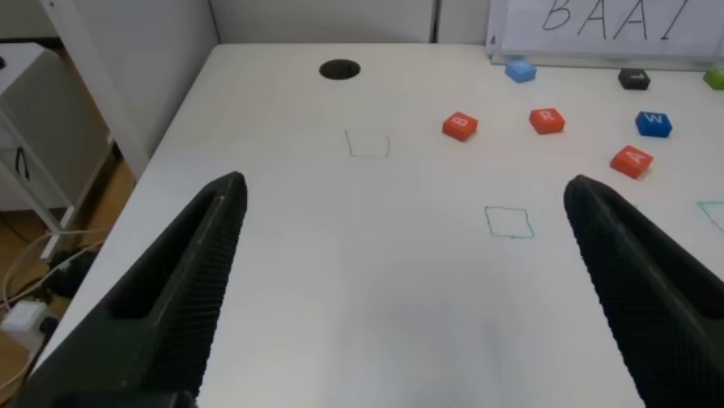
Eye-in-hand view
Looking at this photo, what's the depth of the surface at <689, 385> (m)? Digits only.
0.073
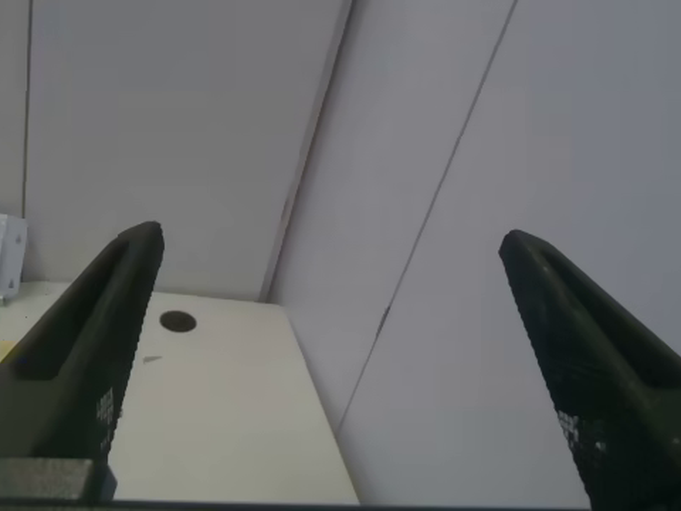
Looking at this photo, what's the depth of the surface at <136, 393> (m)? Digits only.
0.570
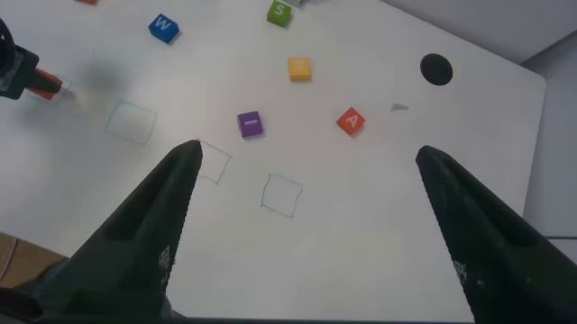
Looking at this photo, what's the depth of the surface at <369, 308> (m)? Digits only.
0.392
